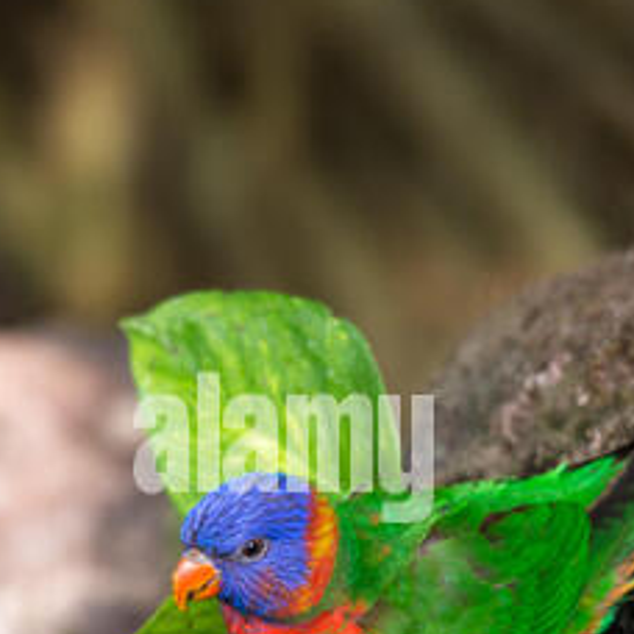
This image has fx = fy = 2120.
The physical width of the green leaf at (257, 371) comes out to 2.8 in.
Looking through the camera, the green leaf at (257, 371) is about 22.6 in away.
